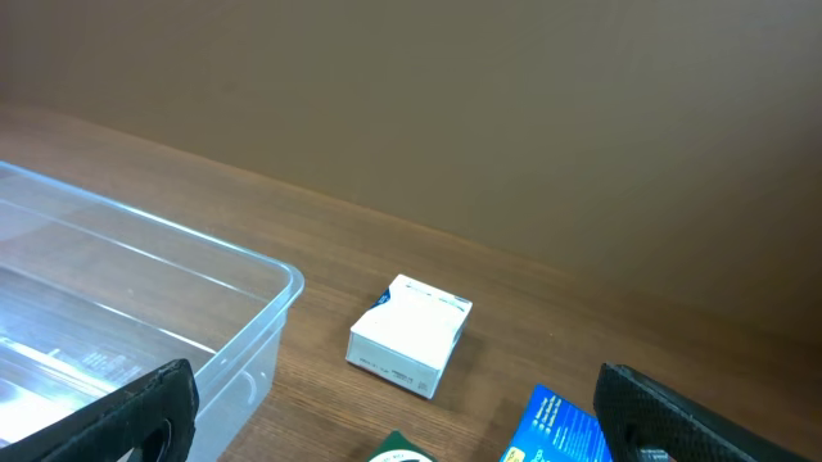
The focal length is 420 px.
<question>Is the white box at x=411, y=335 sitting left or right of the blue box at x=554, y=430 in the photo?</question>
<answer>left</answer>
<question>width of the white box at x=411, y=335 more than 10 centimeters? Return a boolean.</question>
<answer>false</answer>
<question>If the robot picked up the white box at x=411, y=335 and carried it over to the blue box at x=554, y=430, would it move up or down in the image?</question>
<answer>down</answer>
